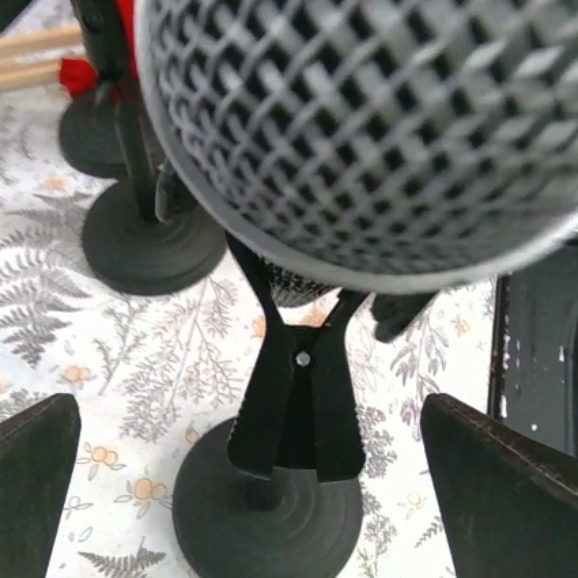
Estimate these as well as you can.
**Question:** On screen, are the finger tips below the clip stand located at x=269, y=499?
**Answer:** no

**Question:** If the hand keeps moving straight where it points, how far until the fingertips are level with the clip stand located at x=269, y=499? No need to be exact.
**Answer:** about 5 cm

